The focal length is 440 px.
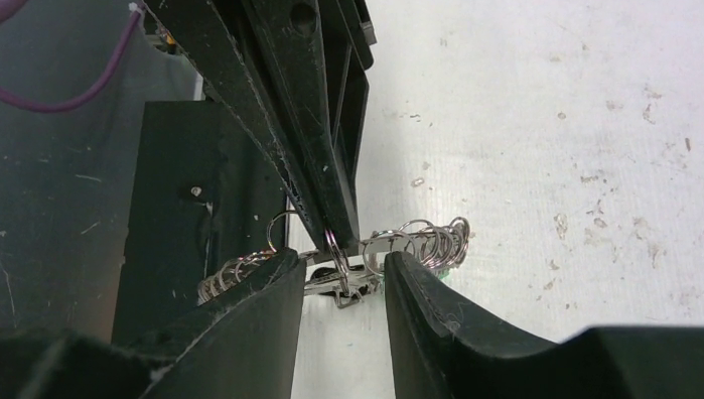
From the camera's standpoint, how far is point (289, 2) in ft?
0.428

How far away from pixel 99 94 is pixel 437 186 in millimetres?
324

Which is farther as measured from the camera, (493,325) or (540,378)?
(493,325)

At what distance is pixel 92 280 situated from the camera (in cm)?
35.6

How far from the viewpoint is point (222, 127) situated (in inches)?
15.40

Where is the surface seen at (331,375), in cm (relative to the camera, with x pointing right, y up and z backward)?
(-1.5, -13.4, -33.0)

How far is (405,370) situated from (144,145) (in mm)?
358

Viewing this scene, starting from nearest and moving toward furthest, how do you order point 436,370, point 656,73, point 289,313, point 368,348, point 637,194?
point 436,370 < point 289,313 < point 368,348 < point 637,194 < point 656,73

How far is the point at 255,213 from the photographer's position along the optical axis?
369 mm

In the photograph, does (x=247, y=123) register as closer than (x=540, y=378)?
No

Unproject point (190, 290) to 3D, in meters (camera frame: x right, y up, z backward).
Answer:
(-0.130, -0.074, -0.351)

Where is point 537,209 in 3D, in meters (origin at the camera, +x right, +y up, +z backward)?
(0.155, -0.008, -0.364)

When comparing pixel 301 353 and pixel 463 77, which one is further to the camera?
pixel 463 77

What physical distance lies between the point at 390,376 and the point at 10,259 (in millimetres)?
329

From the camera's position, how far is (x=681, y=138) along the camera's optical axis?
1.245ft

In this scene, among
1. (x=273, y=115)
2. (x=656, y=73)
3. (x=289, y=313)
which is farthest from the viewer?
(x=656, y=73)

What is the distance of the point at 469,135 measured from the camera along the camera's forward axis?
1.266 feet

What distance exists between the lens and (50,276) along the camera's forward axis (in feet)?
1.174

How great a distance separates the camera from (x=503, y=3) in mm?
425

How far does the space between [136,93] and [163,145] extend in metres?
0.064

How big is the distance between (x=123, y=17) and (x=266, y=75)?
1.236ft

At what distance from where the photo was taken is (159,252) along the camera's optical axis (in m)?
0.360

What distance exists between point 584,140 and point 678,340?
39.6 cm
